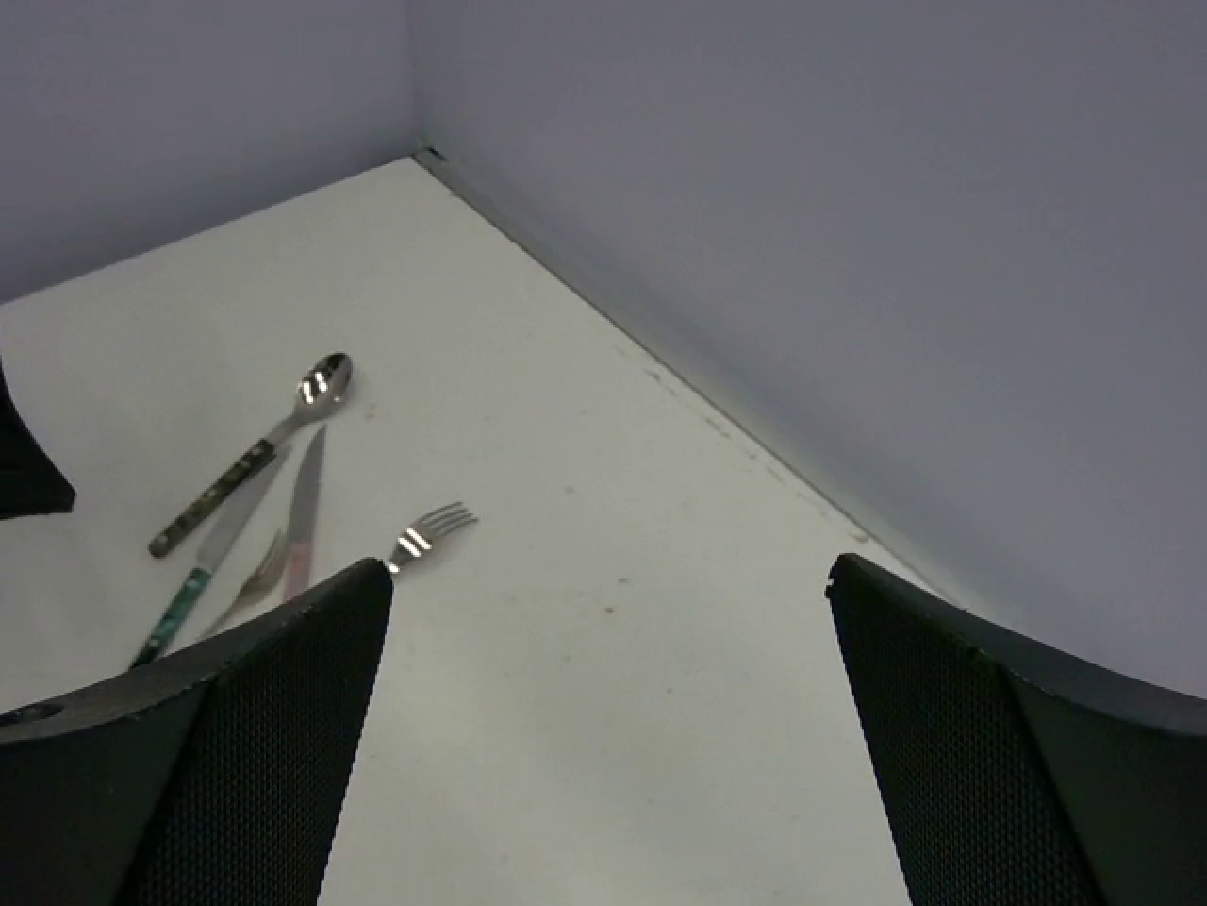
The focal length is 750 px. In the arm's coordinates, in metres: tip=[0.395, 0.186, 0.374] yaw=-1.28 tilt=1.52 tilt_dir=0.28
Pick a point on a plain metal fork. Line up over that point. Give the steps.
Plain metal fork: at (417, 542)
Going straight down, the gripper lands at: (552, 862)
Error right in the picture ≈ -0.108 m
Error up in the picture ≈ 0.204 m
Picture right, in the arm's axes = (cos(yaw), sin(yaw)) = (cos(-1.28), sin(-1.28)) = (0.287, -0.958)
Picture up, in the arm's axes = (-sin(yaw), cos(yaw)) = (0.958, 0.287)
Move = error right × picture right + error up × picture up = -0.108 × (0.287, -0.958) + 0.204 × (0.958, 0.287) = (0.164, 0.162) m
New position = tip + move = (0.395, 0.186) + (0.164, 0.162) = (0.559, 0.348) m
Length of the move = √(0.164² + 0.162²) = 0.231 m
Lined up already (within 0.02 m)? 0.231 ≥ 0.02, so no
